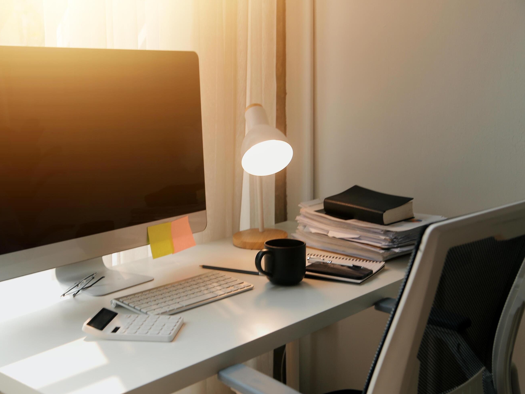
### Guess the length of the black hardcover book. Answer in meters. Roughly is fine.
0.2 meters

### Guess the length of the desk lamp. Answer in meters. Roughly is fine.
0.3 meters

### Guess the length of the monitor stand. Answer in meters. Roughly is fine.
0.2 meters

### Guess the length of the white keyboard at [183, 293]. Answer in meters. Roughly is fine.
0.3 meters

### How far apart are the desk lamp at [261, 164] and the white calculator at [133, 327] in real space, point to point? Answer in meters. Roughly is fine.
0.6 meters

